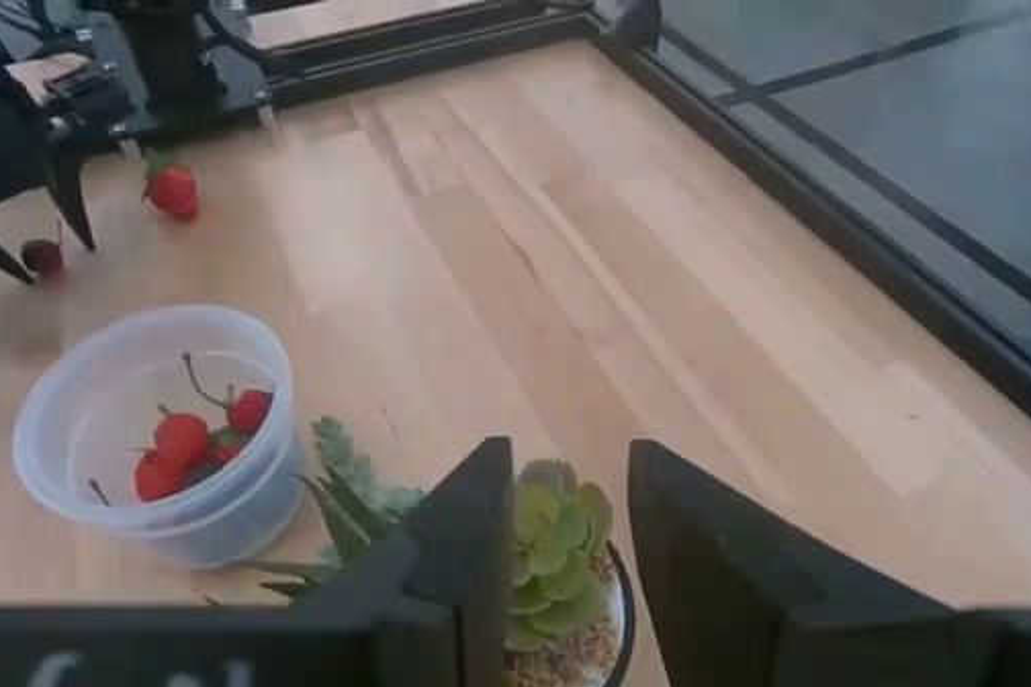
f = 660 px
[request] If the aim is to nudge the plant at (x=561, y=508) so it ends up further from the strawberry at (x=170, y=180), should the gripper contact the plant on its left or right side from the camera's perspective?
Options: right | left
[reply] left
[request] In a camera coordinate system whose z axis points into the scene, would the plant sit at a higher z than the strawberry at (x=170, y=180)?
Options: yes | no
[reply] no
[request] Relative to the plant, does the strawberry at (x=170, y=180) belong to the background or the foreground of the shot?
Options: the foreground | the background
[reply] the background
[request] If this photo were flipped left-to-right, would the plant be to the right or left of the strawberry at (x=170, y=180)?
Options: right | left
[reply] left
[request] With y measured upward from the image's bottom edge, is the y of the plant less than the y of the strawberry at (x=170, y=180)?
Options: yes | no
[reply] yes
